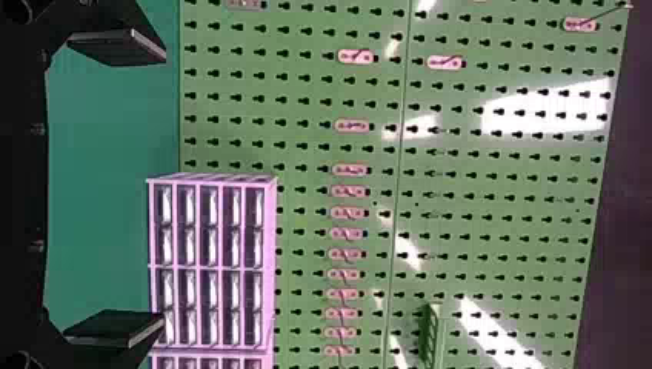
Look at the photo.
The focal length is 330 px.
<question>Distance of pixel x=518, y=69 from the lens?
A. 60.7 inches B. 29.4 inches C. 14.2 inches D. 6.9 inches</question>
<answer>B</answer>
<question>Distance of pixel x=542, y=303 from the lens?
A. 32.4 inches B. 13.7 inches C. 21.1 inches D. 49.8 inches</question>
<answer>A</answer>
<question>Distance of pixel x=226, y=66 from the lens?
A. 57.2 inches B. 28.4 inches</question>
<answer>B</answer>
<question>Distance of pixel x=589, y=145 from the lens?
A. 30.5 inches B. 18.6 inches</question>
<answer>A</answer>
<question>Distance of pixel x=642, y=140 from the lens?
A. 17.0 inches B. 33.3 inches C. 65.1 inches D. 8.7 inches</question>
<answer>B</answer>
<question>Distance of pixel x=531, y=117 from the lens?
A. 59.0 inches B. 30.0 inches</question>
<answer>B</answer>
